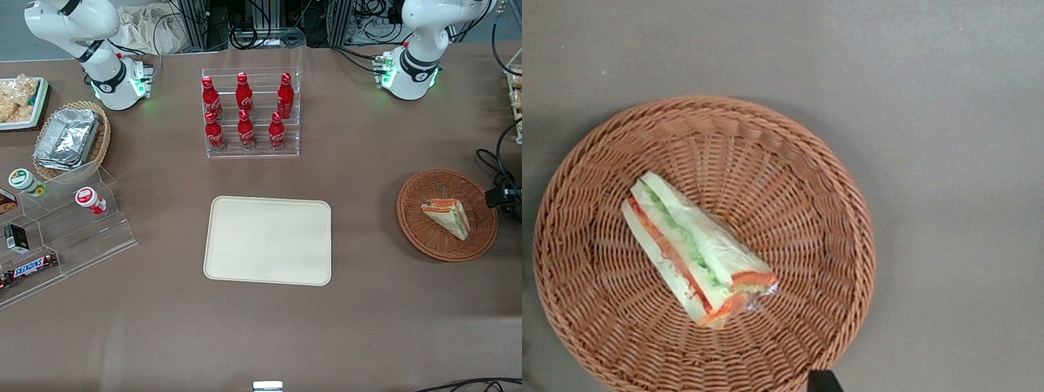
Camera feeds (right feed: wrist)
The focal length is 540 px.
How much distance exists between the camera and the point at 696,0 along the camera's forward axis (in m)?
0.452

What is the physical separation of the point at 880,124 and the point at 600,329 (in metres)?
0.320

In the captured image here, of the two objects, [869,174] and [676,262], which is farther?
[869,174]

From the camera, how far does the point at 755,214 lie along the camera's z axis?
48.7 centimetres

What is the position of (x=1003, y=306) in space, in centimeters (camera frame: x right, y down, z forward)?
(21.2, 10.7, 55.0)

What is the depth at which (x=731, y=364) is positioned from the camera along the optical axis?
52.3 cm

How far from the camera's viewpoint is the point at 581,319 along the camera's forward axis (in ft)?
1.578

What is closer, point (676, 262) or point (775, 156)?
point (676, 262)

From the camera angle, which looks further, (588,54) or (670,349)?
(670,349)

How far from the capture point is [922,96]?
19.23 inches

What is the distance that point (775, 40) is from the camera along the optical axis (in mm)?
466

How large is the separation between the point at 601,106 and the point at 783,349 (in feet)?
0.926

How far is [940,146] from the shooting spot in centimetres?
50.2

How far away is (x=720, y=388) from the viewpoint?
0.507 m

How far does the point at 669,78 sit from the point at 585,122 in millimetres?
88

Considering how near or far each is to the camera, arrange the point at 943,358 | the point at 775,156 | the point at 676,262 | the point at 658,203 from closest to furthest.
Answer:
the point at 676,262
the point at 658,203
the point at 775,156
the point at 943,358

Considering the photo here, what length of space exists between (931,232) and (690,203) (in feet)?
0.756

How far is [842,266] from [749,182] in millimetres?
111

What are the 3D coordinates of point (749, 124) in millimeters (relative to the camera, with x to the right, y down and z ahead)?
(-28, -59, 437)

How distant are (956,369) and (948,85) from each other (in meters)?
0.284

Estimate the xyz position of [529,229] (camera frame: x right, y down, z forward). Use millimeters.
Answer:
(-243, 32, 496)

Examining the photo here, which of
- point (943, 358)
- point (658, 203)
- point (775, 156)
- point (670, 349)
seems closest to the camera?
point (658, 203)

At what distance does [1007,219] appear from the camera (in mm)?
526
